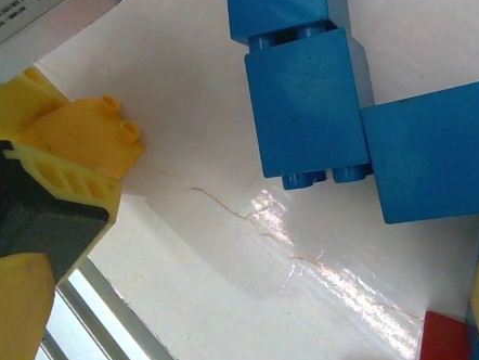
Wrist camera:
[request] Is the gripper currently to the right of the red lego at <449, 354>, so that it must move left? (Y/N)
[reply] N
